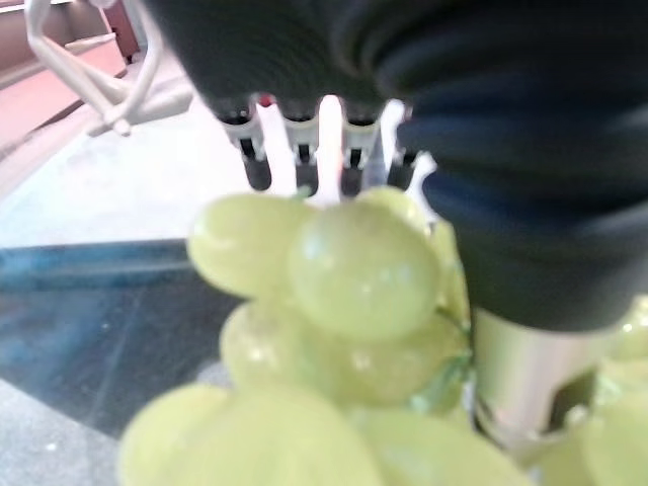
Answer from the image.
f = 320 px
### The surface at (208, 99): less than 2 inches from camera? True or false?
False

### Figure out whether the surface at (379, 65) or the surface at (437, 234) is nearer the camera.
The surface at (379, 65)

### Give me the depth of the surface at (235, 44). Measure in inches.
2.7 inches

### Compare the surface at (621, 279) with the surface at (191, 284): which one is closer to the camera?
The surface at (621, 279)

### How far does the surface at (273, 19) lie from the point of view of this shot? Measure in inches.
2.4 inches

